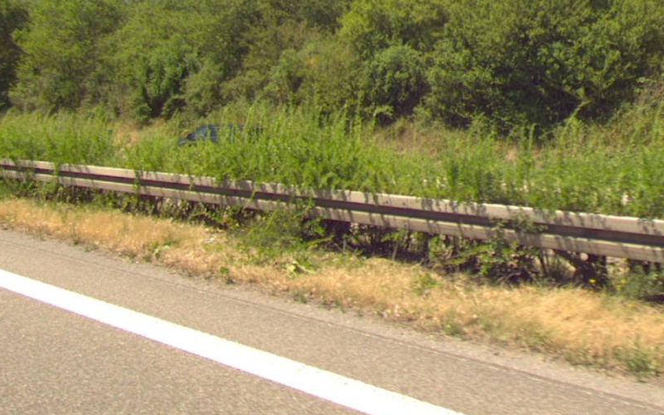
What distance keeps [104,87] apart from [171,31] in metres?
8.11

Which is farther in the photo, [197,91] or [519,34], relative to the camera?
[197,91]

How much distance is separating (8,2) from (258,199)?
73.2 metres

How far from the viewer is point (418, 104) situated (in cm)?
3895

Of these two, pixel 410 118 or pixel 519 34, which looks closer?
pixel 519 34

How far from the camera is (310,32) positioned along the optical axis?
4869 cm

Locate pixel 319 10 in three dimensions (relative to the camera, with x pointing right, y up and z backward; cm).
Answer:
(-82, 1273, -5394)

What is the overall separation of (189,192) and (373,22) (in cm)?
3242

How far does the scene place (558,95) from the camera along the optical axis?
3349cm

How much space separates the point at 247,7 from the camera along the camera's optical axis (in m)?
50.2

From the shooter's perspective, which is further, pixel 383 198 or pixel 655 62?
pixel 655 62

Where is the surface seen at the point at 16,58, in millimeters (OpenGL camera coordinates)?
(-27800, 12907, -74875)

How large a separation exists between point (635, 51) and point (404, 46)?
11991 millimetres

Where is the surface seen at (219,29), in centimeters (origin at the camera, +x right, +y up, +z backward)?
(-705, 1081, -5134)

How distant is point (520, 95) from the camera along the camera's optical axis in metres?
32.7

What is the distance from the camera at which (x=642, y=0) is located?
30.7 m

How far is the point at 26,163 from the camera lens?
13614 mm

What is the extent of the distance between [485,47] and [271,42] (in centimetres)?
1851

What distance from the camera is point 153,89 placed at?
52.9 m

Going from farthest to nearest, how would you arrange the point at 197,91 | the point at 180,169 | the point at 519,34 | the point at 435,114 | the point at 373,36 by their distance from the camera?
the point at 197,91 → the point at 373,36 → the point at 435,114 → the point at 519,34 → the point at 180,169

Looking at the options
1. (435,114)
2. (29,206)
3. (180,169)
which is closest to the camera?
(180,169)

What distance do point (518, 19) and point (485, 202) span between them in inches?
1051

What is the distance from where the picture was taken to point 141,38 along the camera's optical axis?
2276 inches
